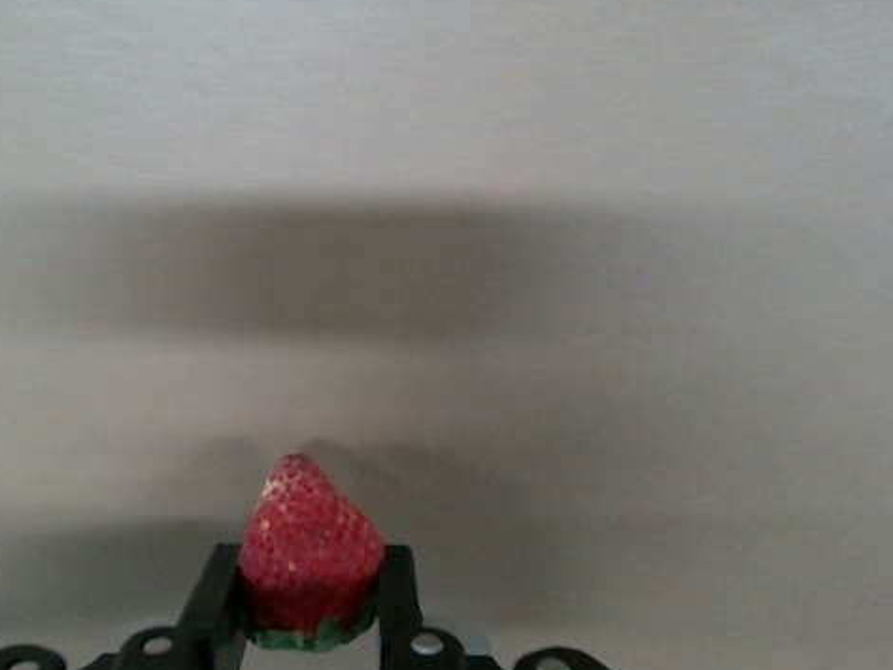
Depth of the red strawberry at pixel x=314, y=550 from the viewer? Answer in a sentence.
The red strawberry at pixel x=314, y=550 sits 5.4 inches from the camera.

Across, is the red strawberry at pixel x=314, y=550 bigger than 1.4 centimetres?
Yes

